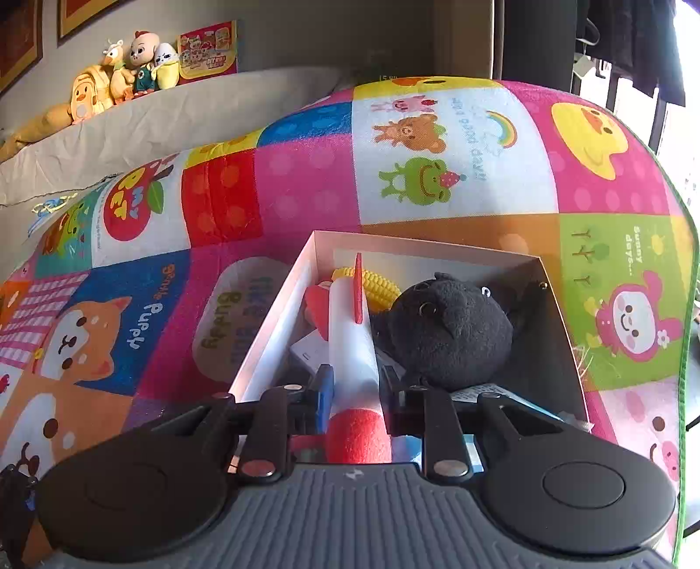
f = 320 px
What's the depth to the black plush toy at (450, 328), in cm? Answer: approximately 18.2 cm
What's the depth to point (479, 139), in cm? Answer: approximately 27.9 cm
Measured from the camera, is the red card at (208, 45) farther than the yellow toy corn at (380, 282)? Reply YES or NO. Answer: YES
Checking: how far is the yellow toy corn at (380, 282) from the grey cushion at (174, 114), in cm? Answer: approximately 98.0 cm
Please tell me the depth of the grey cushion at (174, 114) as seen from the camera. Give it in cm. Answer: approximately 80.8 cm
